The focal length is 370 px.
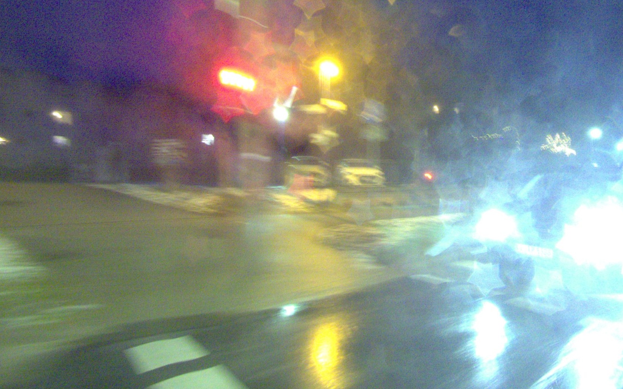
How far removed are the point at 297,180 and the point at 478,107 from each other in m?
32.3

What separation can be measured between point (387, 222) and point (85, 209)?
8.13 m

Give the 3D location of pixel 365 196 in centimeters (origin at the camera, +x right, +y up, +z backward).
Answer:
(213, -9, -1466)

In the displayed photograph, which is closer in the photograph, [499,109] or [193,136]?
[193,136]

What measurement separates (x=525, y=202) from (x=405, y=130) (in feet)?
128

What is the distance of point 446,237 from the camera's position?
794 cm

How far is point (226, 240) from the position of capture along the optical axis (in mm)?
7574

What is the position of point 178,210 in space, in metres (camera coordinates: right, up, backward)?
(-3.88, -0.45, -11.02)

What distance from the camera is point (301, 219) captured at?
10395 mm

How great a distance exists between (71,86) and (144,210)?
45.2 metres

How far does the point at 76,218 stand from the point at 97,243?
2.75 m

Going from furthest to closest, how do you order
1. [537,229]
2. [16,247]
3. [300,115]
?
[300,115], [16,247], [537,229]

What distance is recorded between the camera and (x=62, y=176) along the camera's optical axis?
38.2 metres

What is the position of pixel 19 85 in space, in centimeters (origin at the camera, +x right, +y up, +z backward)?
(-3117, 1125, -4014)

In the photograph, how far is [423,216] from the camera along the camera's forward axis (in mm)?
11227

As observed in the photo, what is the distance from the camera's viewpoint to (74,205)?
10646 millimetres

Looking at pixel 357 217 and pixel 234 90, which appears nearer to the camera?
pixel 234 90

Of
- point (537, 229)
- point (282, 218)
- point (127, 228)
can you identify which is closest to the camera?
point (537, 229)

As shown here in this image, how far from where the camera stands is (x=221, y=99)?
55729 mm

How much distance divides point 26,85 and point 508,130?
53372mm

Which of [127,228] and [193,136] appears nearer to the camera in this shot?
[127,228]

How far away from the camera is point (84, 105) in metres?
44.4

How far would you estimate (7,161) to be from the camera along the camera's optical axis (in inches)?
1554
